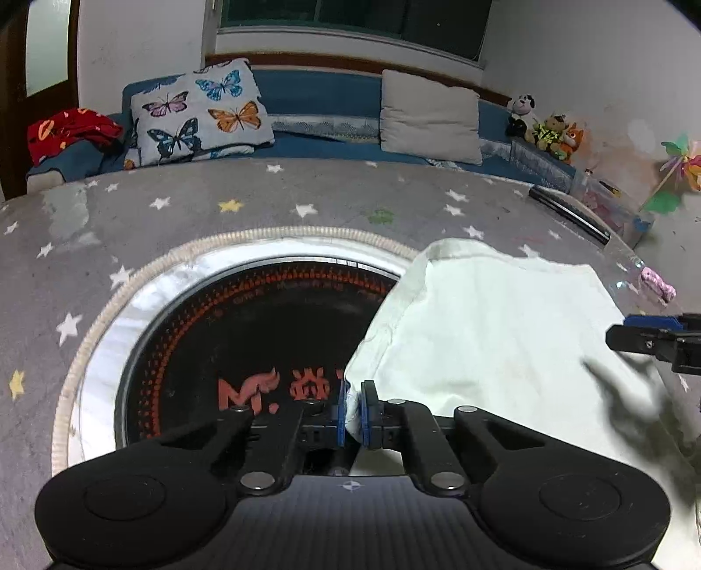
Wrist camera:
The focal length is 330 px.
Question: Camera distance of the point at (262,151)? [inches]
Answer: roughly 50.6 in

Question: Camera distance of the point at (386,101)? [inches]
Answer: roughly 57.5 in

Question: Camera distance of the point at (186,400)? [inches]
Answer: roughly 6.3 in

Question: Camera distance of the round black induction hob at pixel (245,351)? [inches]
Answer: roughly 7.5 in

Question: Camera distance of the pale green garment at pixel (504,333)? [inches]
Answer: roughly 8.9 in

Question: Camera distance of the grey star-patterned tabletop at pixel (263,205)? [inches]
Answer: roughly 12.1 in

